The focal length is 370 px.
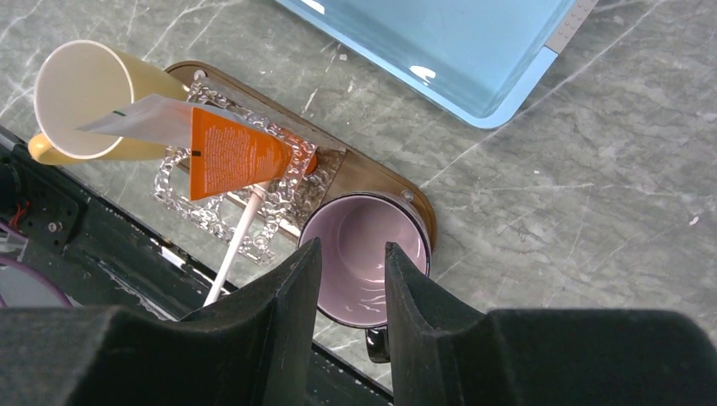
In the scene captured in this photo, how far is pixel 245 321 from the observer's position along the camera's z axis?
6.7 cm

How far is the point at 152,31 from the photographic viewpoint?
0.376 meters

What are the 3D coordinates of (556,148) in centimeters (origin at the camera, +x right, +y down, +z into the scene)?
(16.4, -4.5, 31.3)

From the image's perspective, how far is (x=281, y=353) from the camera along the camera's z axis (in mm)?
78

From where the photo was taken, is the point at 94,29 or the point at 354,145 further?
the point at 94,29

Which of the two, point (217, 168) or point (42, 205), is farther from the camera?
point (42, 205)

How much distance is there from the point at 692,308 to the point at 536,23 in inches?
10.71

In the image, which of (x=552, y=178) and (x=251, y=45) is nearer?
(x=552, y=178)

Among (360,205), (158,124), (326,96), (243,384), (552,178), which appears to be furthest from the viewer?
(326,96)

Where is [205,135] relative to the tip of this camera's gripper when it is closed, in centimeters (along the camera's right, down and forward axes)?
(-7.5, -5.2, 3.7)

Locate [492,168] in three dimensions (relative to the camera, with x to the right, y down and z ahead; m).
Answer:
(0.113, -0.029, 0.325)

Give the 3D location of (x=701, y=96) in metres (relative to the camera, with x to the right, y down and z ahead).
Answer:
(0.268, -0.084, 0.289)

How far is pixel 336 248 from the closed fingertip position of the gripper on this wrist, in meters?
0.163

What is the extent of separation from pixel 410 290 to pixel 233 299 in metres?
0.042

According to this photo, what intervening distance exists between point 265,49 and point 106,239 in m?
0.278

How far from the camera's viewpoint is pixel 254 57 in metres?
0.358

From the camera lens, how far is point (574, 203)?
314mm

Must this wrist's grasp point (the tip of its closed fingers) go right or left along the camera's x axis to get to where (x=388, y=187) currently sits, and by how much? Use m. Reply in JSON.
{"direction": "right", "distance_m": 0.026}

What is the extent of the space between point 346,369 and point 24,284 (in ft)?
1.307

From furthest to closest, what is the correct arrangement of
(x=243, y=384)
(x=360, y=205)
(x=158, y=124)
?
(x=360, y=205) → (x=158, y=124) → (x=243, y=384)

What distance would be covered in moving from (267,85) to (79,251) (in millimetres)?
293

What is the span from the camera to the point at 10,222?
419 mm

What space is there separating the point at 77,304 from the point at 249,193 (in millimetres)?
328

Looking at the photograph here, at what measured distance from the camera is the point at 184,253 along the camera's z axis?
396 mm

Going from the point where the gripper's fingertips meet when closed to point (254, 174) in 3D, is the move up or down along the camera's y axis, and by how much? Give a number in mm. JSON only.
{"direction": "up", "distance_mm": 35}

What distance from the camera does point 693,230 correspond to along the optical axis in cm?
29.9

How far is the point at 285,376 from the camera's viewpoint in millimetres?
84
